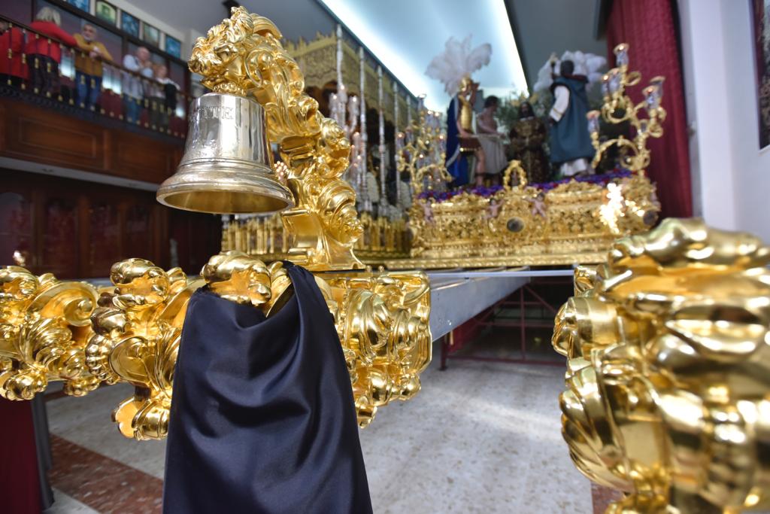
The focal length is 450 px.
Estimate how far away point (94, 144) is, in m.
5.962
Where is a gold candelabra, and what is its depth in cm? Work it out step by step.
Pixel: (629, 113)
Endpoints: (626, 43), (629, 168)
Span in pixels = sqrt((629 - 626)**2 + (168 - 43)**2) = 125 px
Actual span ~ 128.0 cm
Depth = focal length * actual span / span in pixels = 450 * 128.0 / 125 = 460.8 cm
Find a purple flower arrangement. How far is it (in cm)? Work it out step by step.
Pixel: (541, 187)
Endpoints: (417, 197), (632, 174)
Span in pixels = sqrt((632 - 417)**2 + (197 - 174)**2) = 216 px
Actual span ~ 240.9 cm
Depth = focal length * actual span / span in pixels = 450 * 240.9 / 216 = 501.9 cm
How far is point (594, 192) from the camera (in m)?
4.603
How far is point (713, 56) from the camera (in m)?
4.744
